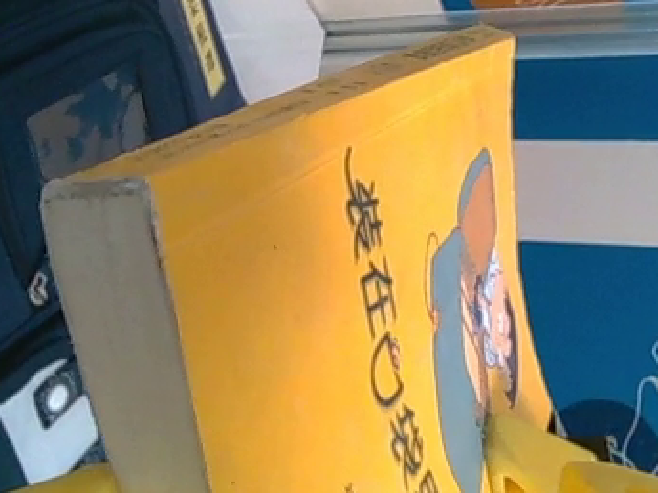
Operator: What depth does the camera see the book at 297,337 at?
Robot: About 0.095 m.
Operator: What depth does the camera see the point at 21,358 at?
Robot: About 0.358 m.
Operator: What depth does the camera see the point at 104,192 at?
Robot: About 0.065 m.
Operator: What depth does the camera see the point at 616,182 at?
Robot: About 0.756 m.
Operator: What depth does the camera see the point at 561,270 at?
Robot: About 0.750 m.
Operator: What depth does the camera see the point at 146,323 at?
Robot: About 0.071 m.
